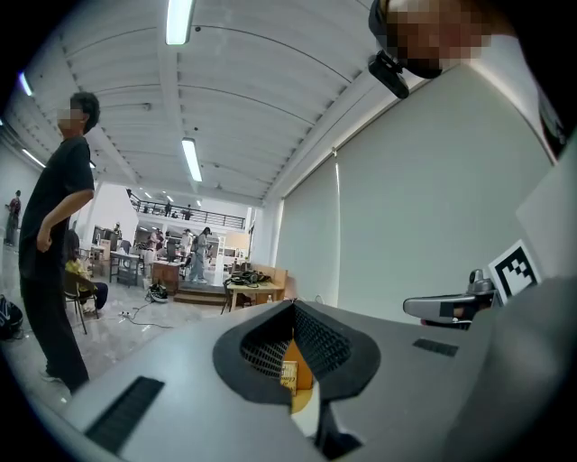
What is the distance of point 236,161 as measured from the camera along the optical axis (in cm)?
227.7

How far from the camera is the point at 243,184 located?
3.111 m

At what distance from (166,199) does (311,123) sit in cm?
515.3

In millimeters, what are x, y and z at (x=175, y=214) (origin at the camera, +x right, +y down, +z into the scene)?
(-3985, -611, 3889)

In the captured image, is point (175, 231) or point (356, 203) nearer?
point (356, 203)

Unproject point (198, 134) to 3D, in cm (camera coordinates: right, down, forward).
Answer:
(-141.7, -150.0, 161.0)

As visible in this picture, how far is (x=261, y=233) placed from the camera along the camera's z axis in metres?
3.570

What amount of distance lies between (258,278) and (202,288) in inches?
75.70

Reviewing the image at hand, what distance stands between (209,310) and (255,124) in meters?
3.228

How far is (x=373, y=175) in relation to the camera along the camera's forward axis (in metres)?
1.060

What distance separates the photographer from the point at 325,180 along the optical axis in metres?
1.726

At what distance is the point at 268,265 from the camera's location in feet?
8.907

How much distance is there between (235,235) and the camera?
187.21 inches

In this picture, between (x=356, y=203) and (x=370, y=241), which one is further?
(x=356, y=203)

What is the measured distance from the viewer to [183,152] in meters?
1.897

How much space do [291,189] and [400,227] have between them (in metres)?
2.124

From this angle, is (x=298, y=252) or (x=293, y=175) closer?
(x=298, y=252)
